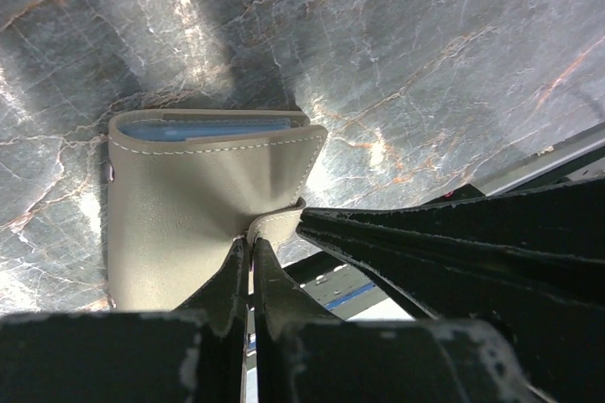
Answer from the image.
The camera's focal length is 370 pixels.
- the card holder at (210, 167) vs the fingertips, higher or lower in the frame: higher
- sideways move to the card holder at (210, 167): left: 1.3 cm
